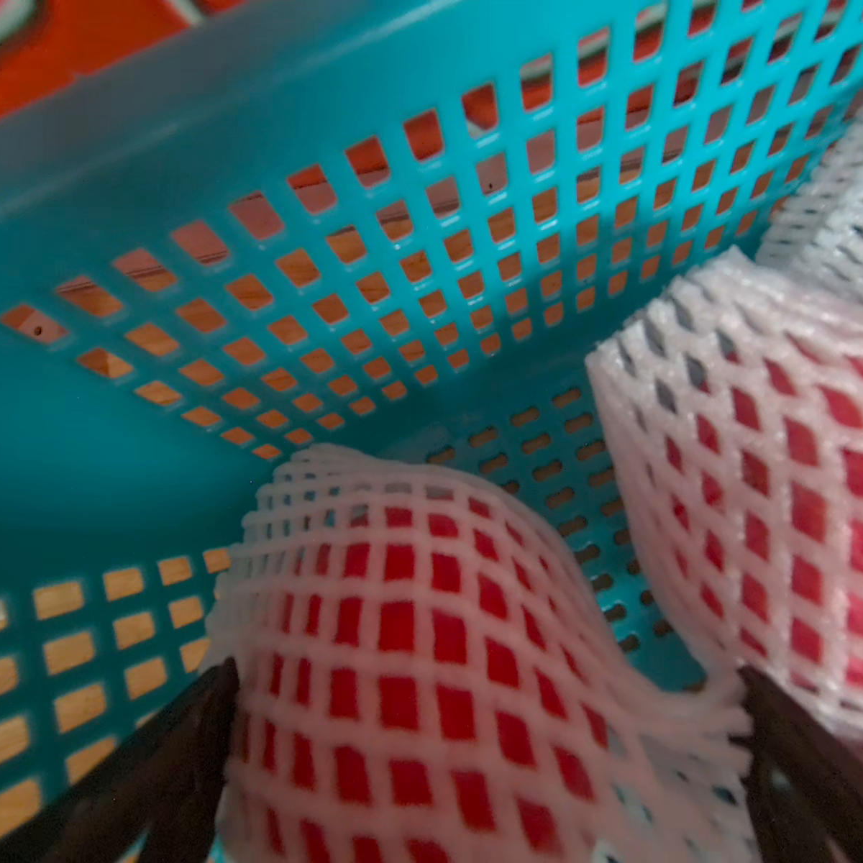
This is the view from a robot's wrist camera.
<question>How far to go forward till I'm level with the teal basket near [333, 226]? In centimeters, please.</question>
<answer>3.5 centimetres</answer>
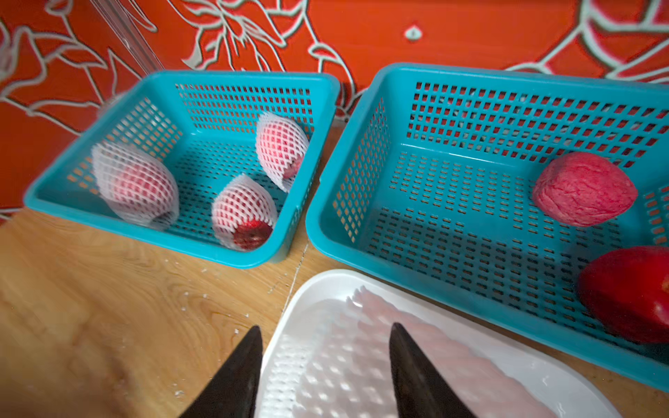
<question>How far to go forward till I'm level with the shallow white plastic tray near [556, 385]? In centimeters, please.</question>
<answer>3.7 centimetres</answer>
